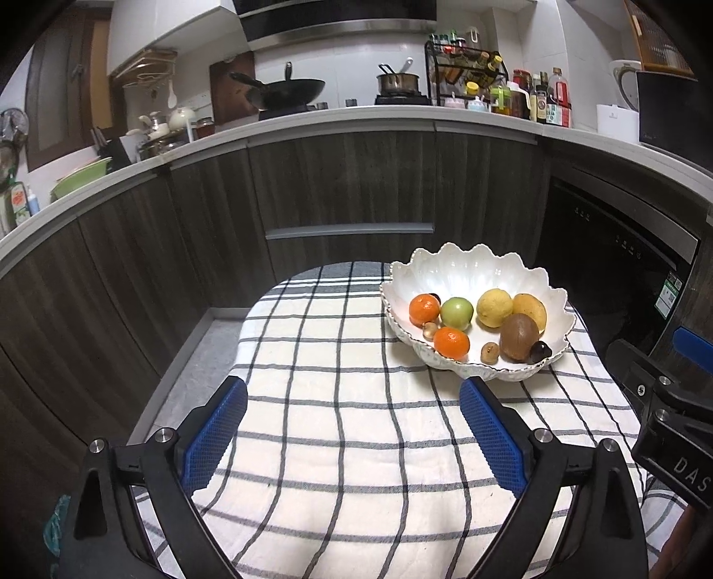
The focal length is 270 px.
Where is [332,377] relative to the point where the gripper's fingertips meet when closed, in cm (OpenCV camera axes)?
(-2.7, 6.0, 21.1)

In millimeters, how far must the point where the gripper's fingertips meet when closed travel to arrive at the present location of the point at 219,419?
68

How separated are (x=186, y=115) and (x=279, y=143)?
85.0 cm

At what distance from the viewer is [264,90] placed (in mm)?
739

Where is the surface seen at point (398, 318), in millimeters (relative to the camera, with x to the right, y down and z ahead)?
(60, 21, 366)

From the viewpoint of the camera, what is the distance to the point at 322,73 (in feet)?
3.21

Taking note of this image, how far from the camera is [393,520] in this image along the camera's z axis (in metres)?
0.19

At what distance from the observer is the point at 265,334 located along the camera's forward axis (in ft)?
1.37

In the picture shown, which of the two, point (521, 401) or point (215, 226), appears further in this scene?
point (215, 226)

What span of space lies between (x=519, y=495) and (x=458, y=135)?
88.3 centimetres

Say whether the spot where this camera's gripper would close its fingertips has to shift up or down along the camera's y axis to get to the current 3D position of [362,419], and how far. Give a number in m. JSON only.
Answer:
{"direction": "down", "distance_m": 0.096}

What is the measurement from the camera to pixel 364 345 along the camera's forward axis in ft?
1.26

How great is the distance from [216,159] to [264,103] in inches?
12.36

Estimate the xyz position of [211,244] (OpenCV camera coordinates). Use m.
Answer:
(-0.568, -0.235, 0.974)

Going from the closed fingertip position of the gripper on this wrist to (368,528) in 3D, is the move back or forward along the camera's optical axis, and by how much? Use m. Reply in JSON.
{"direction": "forward", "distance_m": 0.055}

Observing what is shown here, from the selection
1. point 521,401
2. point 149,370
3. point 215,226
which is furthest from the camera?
point 215,226

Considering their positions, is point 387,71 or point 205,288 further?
point 205,288

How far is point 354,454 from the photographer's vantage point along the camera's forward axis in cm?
25.4

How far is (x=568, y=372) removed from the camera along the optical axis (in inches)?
11.50

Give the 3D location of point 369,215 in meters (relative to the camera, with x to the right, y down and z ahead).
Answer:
(0.054, -0.291, 0.873)

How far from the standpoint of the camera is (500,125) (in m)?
0.61

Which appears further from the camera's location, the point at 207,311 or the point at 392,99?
the point at 207,311

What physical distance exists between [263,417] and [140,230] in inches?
33.76

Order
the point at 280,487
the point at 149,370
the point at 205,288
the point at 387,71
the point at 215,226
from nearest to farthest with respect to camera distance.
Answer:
1. the point at 280,487
2. the point at 387,71
3. the point at 149,370
4. the point at 215,226
5. the point at 205,288

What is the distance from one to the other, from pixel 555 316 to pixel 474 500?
0.28m

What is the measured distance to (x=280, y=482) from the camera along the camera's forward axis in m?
0.23

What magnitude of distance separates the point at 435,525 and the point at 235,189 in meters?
1.01
